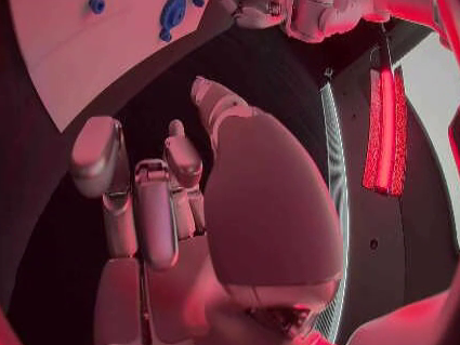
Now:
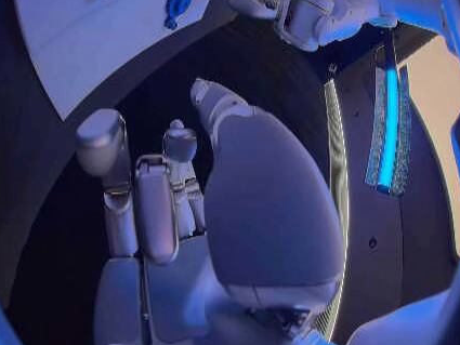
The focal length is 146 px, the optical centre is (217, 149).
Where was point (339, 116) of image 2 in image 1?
[336, 119]
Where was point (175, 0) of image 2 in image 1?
[169, 13]
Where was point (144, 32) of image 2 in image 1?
[140, 45]
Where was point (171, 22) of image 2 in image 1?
[166, 34]
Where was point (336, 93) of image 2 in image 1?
[332, 97]
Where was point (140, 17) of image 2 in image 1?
[135, 31]
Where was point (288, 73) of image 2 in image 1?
[284, 79]
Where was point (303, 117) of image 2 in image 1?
[300, 122]
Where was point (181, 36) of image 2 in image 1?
[176, 47]
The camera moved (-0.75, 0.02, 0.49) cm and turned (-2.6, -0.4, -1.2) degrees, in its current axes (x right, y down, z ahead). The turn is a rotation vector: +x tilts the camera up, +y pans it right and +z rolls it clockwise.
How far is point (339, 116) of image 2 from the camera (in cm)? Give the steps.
In image 1: (336, 119)
Lens distortion: too large to triangulate
Depth ≈ 152.1 cm
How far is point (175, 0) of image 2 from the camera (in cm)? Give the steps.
In image 1: (169, 13)
Lens distortion: too large to triangulate
Depth ≈ 19.9 cm
